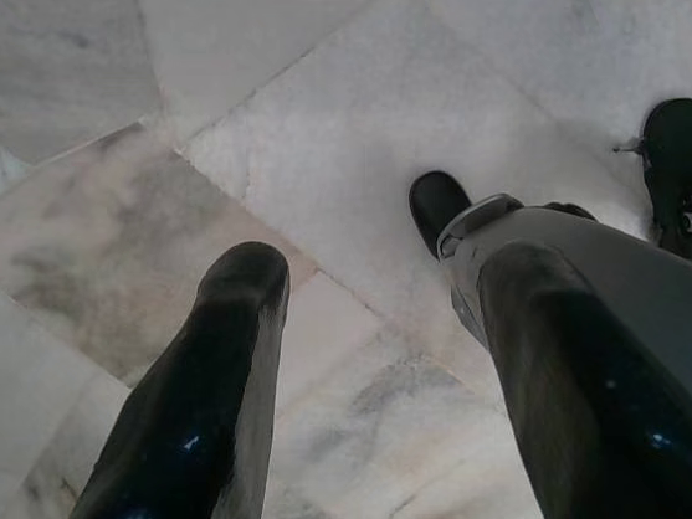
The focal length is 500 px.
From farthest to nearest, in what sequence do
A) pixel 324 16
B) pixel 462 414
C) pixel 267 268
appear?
pixel 462 414 → pixel 324 16 → pixel 267 268

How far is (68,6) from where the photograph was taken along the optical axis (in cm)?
54.8

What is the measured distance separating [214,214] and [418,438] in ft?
1.27

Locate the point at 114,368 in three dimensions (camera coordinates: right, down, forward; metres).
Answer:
(-0.306, 0.144, 0.661)

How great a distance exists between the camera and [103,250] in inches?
24.42

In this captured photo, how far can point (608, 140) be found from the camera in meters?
0.56

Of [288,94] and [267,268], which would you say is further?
[288,94]

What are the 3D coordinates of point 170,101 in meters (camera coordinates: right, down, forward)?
(-0.202, -0.183, 0.570)

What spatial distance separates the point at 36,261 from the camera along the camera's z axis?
0.63 m

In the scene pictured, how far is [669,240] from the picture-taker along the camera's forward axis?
58.5cm

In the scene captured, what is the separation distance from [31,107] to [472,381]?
62.9cm

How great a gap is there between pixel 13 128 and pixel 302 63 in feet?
1.18

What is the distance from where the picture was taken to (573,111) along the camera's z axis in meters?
0.56

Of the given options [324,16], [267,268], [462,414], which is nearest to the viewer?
[267,268]

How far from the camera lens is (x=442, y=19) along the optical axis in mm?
542

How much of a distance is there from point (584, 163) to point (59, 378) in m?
0.72

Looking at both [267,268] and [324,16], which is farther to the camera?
[324,16]

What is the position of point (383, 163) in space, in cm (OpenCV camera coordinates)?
(4.3, -11.2, 58.1)

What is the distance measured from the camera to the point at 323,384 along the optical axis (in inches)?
25.58

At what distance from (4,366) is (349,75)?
60.5cm

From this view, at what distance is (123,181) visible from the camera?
1.957ft

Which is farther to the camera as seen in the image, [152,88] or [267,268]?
[152,88]

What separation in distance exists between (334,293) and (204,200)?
7.62 inches
